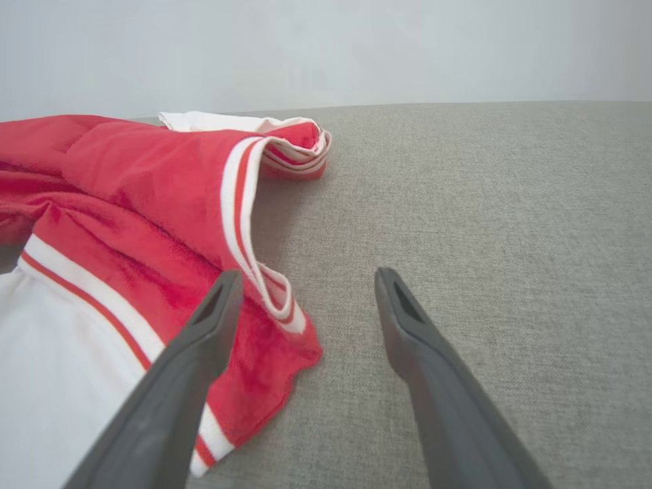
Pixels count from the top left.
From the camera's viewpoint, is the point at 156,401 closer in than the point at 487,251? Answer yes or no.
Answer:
yes
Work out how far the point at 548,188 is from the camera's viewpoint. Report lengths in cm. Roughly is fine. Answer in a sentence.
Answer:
The point at 548,188 sits about 21 cm away.
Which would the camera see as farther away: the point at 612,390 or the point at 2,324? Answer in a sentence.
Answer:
I'd go with the point at 2,324.
